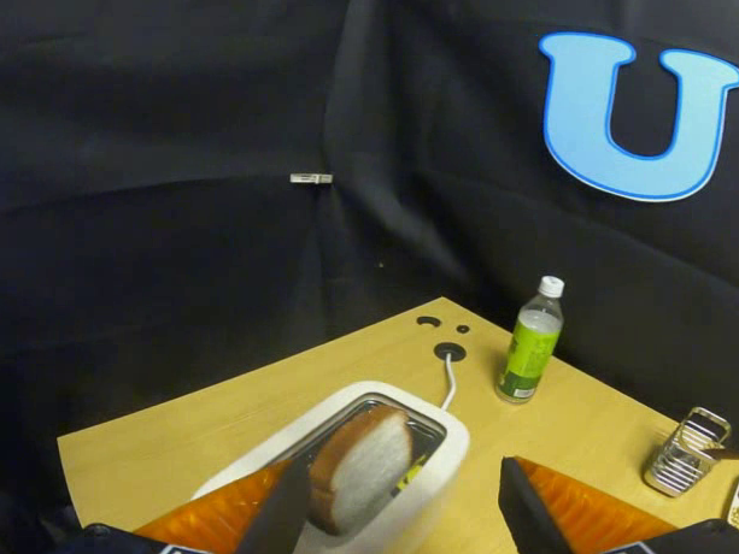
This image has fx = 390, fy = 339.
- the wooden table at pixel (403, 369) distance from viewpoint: 61.7cm
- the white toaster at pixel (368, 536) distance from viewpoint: 18.4cm
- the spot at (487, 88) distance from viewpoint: 66.5cm
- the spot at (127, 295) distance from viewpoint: 68.7cm
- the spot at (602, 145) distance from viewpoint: 54.1cm
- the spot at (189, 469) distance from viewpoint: 39.5cm
